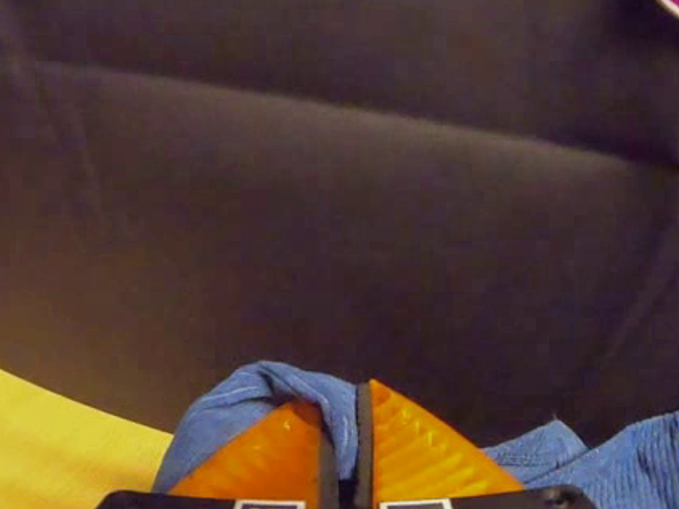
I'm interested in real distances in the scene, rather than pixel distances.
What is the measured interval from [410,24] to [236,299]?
0.161m

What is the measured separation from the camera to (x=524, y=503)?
0.249 ft

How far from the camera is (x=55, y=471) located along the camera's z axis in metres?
0.281

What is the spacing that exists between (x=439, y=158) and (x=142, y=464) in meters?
0.290

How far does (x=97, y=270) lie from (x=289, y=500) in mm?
203

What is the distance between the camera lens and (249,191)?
0.214 meters

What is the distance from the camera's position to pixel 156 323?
0.854ft

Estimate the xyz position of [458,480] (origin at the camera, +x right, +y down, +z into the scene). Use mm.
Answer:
(23, 53, 94)

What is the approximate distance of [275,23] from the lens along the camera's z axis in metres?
0.175

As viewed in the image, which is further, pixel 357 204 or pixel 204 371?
pixel 204 371

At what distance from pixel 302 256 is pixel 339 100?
8.0 centimetres

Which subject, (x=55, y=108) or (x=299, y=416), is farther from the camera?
(x=55, y=108)

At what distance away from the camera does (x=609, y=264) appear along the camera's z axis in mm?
212

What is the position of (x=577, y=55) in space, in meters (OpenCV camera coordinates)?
(0.092, -0.082, 0.166)

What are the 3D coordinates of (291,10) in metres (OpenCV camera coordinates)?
(-0.019, -0.103, 0.172)

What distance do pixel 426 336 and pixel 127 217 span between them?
156 millimetres

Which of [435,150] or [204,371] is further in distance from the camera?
[204,371]

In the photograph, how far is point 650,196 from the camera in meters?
0.195

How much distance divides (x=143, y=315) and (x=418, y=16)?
21.1 centimetres

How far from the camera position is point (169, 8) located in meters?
0.178

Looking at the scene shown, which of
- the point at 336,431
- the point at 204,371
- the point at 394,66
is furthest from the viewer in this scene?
the point at 204,371

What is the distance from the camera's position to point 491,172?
19.8 centimetres

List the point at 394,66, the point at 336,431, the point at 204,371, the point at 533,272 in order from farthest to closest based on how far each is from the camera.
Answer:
the point at 204,371, the point at 533,272, the point at 394,66, the point at 336,431
